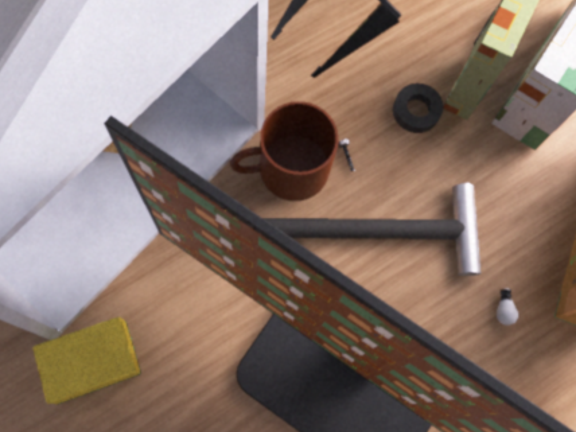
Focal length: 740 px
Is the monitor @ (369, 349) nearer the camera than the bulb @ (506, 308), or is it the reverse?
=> monitor
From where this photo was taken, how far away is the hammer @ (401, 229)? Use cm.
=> 89.4
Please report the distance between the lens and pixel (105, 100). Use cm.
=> 60.1
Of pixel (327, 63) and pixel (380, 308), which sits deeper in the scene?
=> pixel (327, 63)
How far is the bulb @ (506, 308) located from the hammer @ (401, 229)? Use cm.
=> 15.3
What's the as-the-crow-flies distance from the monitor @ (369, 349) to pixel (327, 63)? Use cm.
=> 33.1
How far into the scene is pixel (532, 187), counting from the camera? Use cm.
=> 94.2
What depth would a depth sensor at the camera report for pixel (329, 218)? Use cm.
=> 90.0
